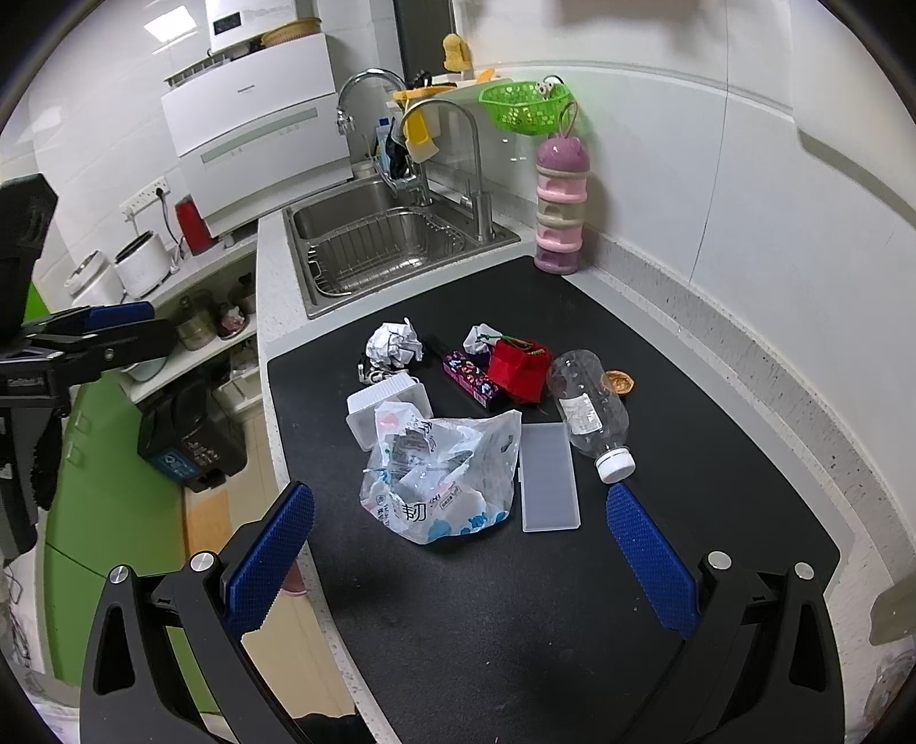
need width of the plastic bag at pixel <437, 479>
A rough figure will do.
13 centimetres

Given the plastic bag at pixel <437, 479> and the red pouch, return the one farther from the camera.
the red pouch

